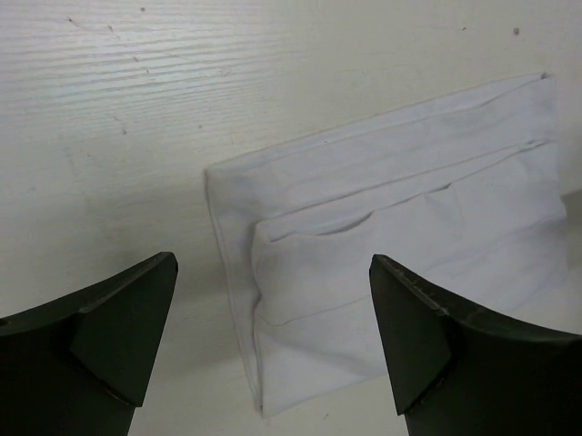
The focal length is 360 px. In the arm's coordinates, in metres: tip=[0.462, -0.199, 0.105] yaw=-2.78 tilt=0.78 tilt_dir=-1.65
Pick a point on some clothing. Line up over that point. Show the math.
Clothing: at (391, 209)
Going straight down, the gripper lands at: (223, 222)
Offset right in the image ≈ 0.129 m
Offset up in the image ≈ 0.001 m
Image right, in the arm's axes = (cos(yaw), sin(yaw)) = (cos(-2.78), sin(-2.78)) = (-0.935, -0.354)
Image up, in the arm's axes = (-sin(yaw), cos(yaw)) = (0.354, -0.935)
Move = offset right × image right + offset up × image up = 0.129 × (-0.935, -0.354) + 0.001 × (0.354, -0.935) = (-0.120, -0.047) m
Target = tip + move = (0.462, -0.199) + (-0.120, -0.047) = (0.342, -0.246) m
Length of the move = √((-0.120)² + (-0.047)²) = 0.129 m
Lined up to begin with (within 0.02 m)? 0.129 ≥ 0.02, so no
